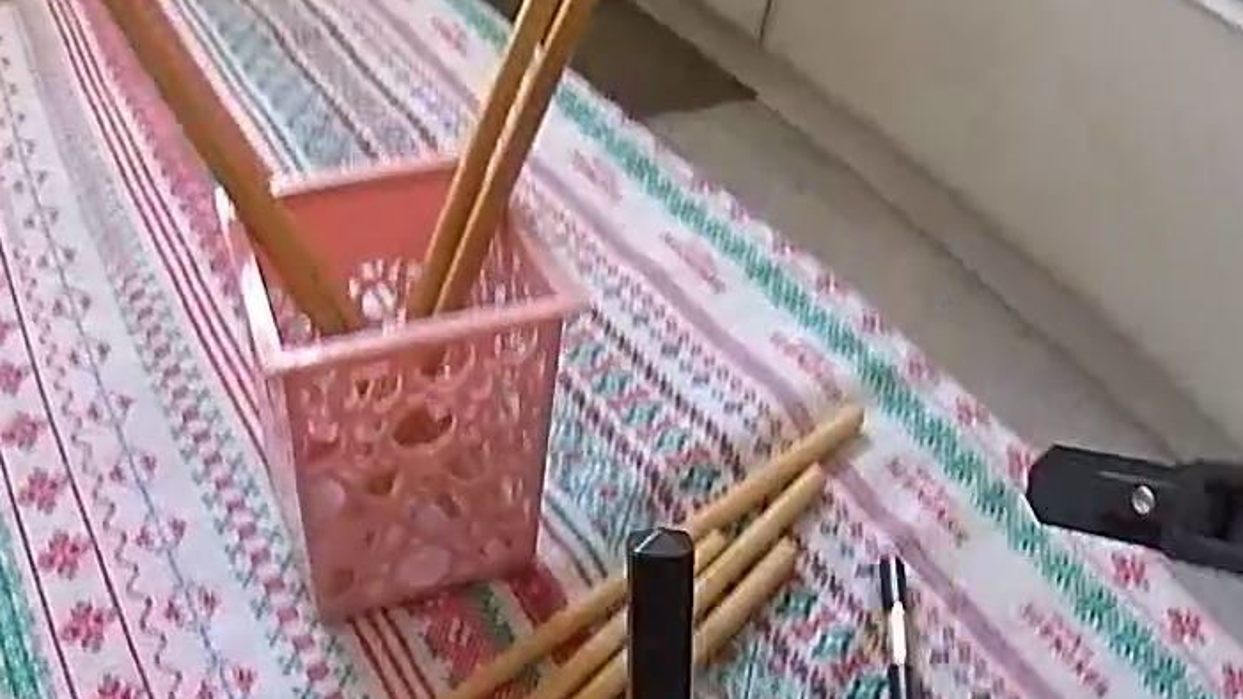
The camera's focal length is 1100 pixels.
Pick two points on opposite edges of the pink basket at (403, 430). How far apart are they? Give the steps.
Actual size ~ 12.0 cm
Edges: (380, 167), (465, 581)
Size in the image = sqrt((465 - 380)**2 + (581 - 167)**2) = 423 px
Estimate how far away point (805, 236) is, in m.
1.05
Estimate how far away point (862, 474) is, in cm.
38.2
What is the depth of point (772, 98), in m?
1.18
